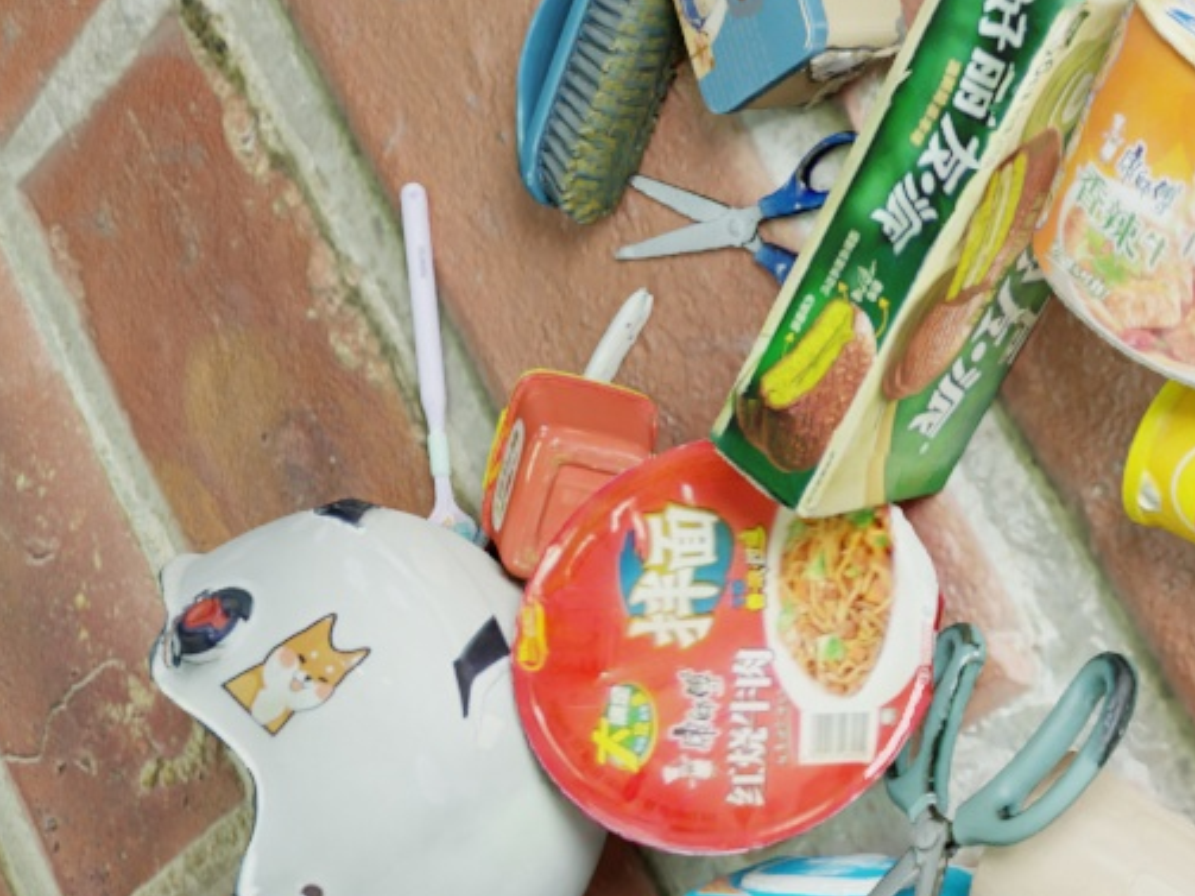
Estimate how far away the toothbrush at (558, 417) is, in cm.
109.6
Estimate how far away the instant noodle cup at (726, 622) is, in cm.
98.1
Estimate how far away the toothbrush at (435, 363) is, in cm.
113.6
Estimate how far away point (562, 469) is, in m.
1.000
